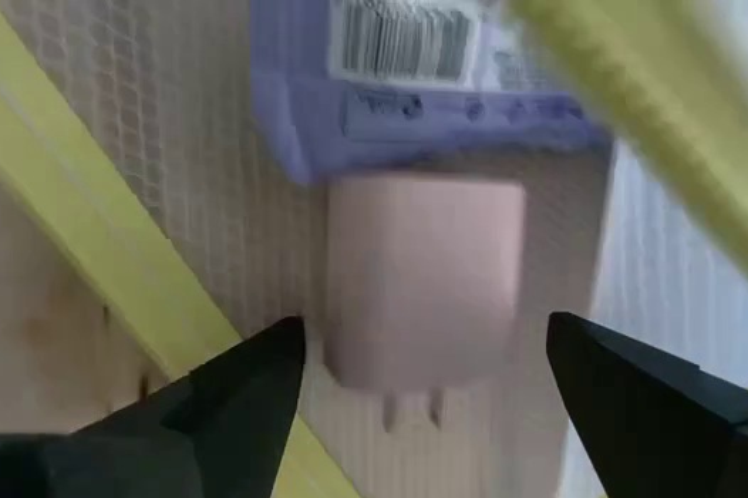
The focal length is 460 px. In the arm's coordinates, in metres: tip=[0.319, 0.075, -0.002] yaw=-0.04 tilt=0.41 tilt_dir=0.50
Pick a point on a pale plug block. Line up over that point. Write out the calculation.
Pale plug block: pixel (423, 278)
Going straight down, the gripper lands at: (430, 335)
Error right in the image ≈ -0.007 m
Error up in the image ≈ 0.016 m
Image right, in the arm's axes = (cos(yaw), sin(yaw)) = (cos(-0.04), sin(-0.04)) = (0.999, -0.040)
Image up, in the arm's axes = (-sin(yaw), cos(yaw)) = (0.040, 0.999)
Move = error right × image right + error up × image up = -0.007 × (0.999, -0.040) + 0.016 × (0.040, 0.999) = (-0.006, 0.016) m
New position = tip + move = (0.319, 0.075) + (-0.006, 0.016) = (0.313, 0.091) m
Length of the move = √((-0.006)² + 0.016²) = 0.017 m
Already lined up (within 0.02 m)? 0.017 < 0.02, so yes
